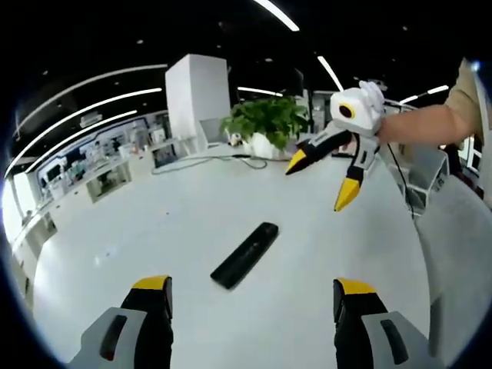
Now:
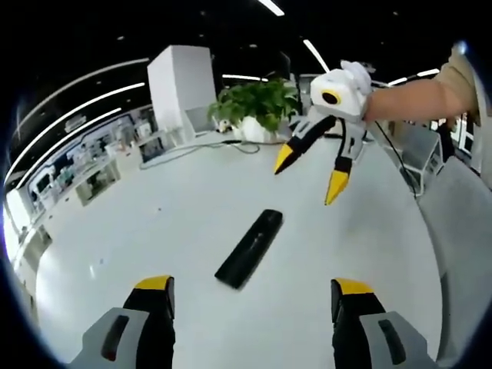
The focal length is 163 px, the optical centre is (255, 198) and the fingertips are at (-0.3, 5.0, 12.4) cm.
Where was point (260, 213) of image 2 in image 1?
[258, 224]
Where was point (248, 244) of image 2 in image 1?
[244, 251]
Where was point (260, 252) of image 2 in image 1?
[254, 259]
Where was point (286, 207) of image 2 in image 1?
[285, 220]
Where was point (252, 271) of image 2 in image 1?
[245, 275]
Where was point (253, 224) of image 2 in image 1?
[251, 233]
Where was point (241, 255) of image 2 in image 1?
[236, 260]
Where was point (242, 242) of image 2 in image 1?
[239, 248]
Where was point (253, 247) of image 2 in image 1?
[248, 255]
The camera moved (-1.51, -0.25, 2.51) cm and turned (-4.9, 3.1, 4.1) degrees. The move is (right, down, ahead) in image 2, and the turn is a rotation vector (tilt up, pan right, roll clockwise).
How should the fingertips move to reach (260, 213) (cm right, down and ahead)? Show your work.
In image 1: (258, 224)
Lens distortion: small
Corrected for the turn = (258, 224) rotated by (4.9, -3.1, -4.1) degrees = (251, 210)
Shift in x = 251 − 260 = -9 px, too small to triangulate
Depth by eye ≈ 29.7 cm
Right of the camera = (x − centre x) × depth ÷ focal length = (260 − 255) × 29.7 ÷ 163 = 0.9 cm
Down from the camera = (y − centre y) × depth ÷ focal length = (213 − 198) × 29.7 ÷ 163 = 2.7 cm
From the fingertips = (right, down, depth) − fingertips = (0.9, 2.7, 29.7) − (-0.3, 5.0, 12.4) = (1.2, -2.3, 17.3) cm
Would closing now pinch that exact spot? no
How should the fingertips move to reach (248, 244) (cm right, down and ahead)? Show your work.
In image 1: (244, 251)
Lens distortion: small
Corrected for the turn = (244, 251) rotated by (4.9, -3.1, -4.1) degrees = (239, 237)
Shift in x = 239 − 248 = -9 px, too small to triangulate
Depth by eye ≈ 22.6 cm
Right of the camera = (x − centre x) × depth ÷ focal length = (248 − 255) × 22.6 ÷ 163 = -1.0 cm
Down from the camera = (y − centre y) × depth ÷ focal length = (244 − 198) × 22.6 ÷ 163 = 6.4 cm
From the fingertips = (right, down, depth) − fingertips = (-1.0, 6.4, 22.6) − (-0.3, 5.0, 12.4) = (-0.7, 1.4, 10.2) cm
Would closing now pinch that exact spot? no
